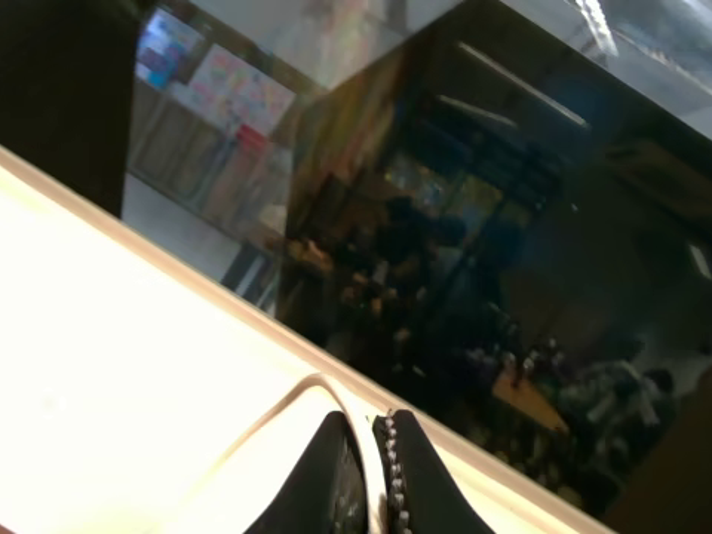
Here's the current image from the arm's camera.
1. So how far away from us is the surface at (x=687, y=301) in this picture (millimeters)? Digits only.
549
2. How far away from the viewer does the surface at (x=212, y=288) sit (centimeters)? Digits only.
55.3
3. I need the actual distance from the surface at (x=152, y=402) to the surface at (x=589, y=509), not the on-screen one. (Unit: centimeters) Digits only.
54.7
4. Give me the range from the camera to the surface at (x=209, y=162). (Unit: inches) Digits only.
22.8
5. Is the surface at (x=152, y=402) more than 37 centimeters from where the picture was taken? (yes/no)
yes
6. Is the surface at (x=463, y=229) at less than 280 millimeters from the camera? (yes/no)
no
